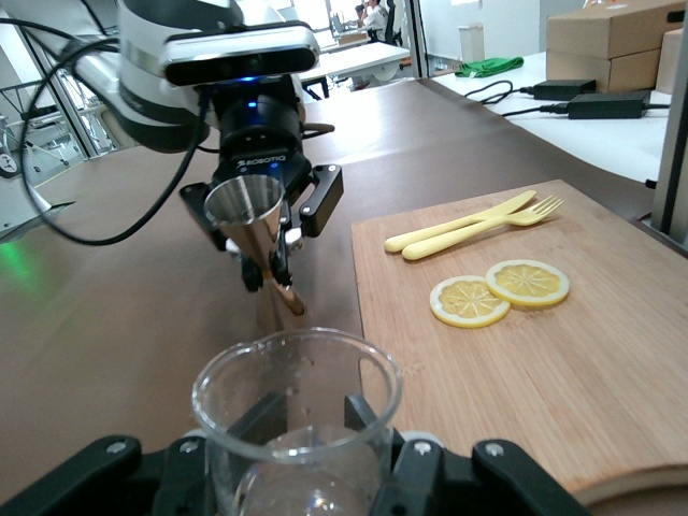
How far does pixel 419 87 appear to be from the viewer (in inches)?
47.92

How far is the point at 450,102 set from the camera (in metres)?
0.97

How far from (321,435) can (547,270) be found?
0.804 ft

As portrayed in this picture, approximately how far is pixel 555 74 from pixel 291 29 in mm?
907

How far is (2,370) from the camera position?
39.7 cm

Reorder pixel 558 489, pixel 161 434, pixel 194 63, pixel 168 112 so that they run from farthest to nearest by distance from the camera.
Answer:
pixel 168 112, pixel 161 434, pixel 194 63, pixel 558 489

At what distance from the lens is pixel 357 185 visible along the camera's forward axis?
62.2cm

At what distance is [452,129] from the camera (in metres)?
0.77

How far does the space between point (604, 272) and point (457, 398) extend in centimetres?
16.0

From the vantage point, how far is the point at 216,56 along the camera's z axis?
0.813 feet

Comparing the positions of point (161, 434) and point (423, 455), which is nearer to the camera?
point (423, 455)

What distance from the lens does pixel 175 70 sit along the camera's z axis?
0.25m

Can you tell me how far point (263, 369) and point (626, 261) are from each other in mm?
296

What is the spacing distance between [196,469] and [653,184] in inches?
19.03

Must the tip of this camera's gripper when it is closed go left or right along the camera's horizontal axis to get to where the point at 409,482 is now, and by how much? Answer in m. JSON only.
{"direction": "right", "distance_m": 0.025}

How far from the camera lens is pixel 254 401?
135 mm

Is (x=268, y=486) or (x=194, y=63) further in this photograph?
(x=194, y=63)

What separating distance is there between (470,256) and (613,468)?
20.0cm

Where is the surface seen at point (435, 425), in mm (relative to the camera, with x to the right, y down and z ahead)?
(49, 90, 226)

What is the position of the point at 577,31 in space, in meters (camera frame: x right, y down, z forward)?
(0.461, -0.455, 0.821)

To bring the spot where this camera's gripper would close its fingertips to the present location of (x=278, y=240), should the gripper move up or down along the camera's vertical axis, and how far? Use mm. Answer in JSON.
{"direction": "up", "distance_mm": 72}

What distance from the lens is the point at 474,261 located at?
0.35 m

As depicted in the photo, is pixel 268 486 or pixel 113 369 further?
pixel 113 369

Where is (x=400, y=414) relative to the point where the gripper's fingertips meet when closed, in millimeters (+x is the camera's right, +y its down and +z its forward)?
(41, 28, 72)

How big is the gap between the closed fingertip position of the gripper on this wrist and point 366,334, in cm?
14.1

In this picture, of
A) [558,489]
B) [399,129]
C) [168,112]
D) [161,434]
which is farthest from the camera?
[399,129]

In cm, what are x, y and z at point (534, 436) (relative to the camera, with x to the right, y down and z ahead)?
(9.5, 8.9, 20.8)
